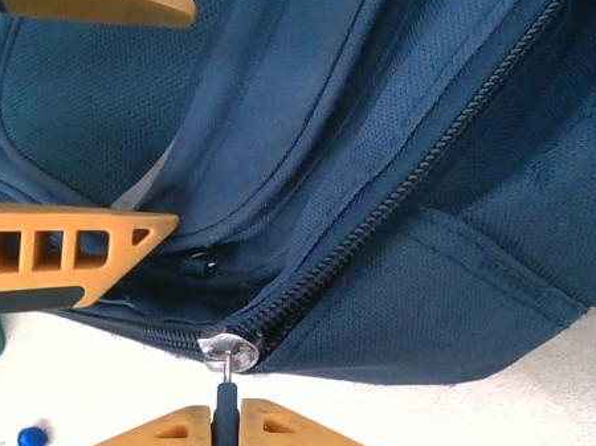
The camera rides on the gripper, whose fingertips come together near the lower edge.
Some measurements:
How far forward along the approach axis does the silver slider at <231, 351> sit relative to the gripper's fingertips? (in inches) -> The approach-axis offset between the TCP and the silver slider at <231, 351> is 0.6 inches.
